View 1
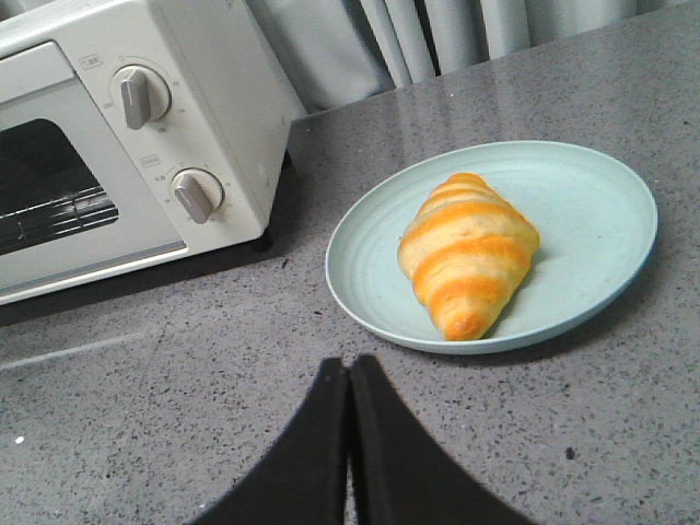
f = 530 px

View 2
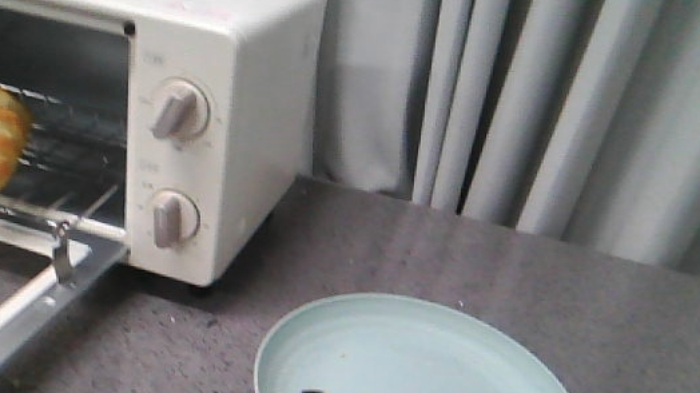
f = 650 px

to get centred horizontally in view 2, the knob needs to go right.
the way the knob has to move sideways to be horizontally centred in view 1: right.
